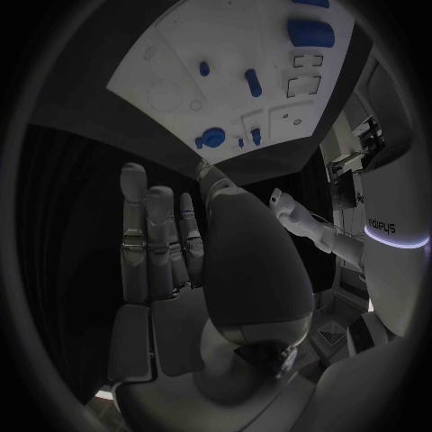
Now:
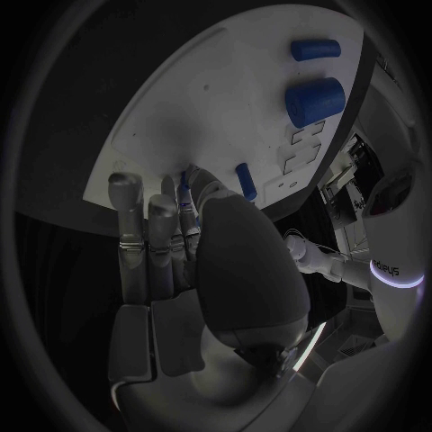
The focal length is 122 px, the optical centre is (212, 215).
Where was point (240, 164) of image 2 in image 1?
[249, 69]
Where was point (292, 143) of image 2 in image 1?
[294, 66]
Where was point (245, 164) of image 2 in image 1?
[253, 70]
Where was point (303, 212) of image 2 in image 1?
[305, 182]
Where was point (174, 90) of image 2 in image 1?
out of view
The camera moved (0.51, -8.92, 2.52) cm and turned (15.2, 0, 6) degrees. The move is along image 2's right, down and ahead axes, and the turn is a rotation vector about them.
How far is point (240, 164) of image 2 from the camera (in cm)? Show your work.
Same point in image 1: (249, 69)
Lens distortion: too large to triangulate
Estimated depth ≈ 14.5 cm
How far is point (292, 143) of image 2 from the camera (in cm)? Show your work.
Same point in image 1: (294, 66)
Lens distortion: too large to triangulate
Estimated depth ≈ 13.0 cm
